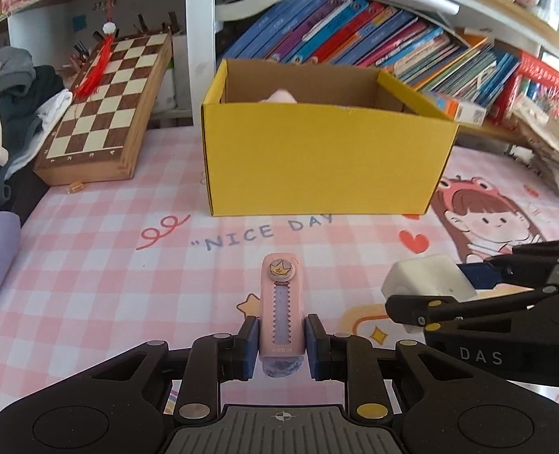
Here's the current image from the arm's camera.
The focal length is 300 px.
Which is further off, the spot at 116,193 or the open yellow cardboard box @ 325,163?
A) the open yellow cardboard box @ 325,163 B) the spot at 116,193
B) the spot at 116,193
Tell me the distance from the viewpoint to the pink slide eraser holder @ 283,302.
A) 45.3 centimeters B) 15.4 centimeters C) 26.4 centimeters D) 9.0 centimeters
B) 15.4 centimeters
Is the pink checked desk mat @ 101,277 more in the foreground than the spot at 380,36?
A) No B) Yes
B) Yes
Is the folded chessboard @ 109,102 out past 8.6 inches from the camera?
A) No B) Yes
B) Yes
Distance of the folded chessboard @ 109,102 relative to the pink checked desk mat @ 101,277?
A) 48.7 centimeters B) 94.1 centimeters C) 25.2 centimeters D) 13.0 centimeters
C) 25.2 centimeters
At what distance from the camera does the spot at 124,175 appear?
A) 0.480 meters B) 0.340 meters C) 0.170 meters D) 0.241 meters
B) 0.340 meters
